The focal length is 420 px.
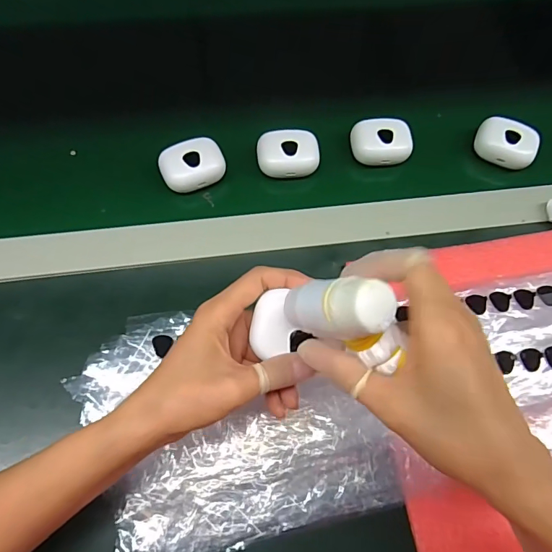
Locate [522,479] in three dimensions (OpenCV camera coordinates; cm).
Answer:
(10.4, 8.6, 17.7)

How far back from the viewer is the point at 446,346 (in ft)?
0.600

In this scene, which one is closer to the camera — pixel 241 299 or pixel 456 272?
pixel 241 299

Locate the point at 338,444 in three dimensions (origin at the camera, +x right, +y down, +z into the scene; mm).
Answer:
(46, 125, 312)

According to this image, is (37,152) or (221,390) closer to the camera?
(221,390)

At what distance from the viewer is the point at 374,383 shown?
20.0cm

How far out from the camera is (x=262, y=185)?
43.6 cm

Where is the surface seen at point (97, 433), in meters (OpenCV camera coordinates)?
(-0.093, 0.082, 0.221)

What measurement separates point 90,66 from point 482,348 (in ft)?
2.254

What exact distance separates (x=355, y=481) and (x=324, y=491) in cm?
2.4

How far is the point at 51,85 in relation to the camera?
656mm

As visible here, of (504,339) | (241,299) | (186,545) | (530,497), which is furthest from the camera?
(504,339)

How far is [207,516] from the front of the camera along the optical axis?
0.296 metres

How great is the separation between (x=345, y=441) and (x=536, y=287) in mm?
199

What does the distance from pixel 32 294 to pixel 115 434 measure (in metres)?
0.185

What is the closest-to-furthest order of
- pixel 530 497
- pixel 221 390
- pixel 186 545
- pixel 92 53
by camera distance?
pixel 530 497 → pixel 221 390 → pixel 186 545 → pixel 92 53

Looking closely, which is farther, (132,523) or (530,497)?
(132,523)

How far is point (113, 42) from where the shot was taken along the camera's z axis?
62.1cm

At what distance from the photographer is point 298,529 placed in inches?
11.59

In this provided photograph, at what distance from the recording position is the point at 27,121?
2.197ft

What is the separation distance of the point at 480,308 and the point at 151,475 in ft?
0.926

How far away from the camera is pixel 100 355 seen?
1.079ft
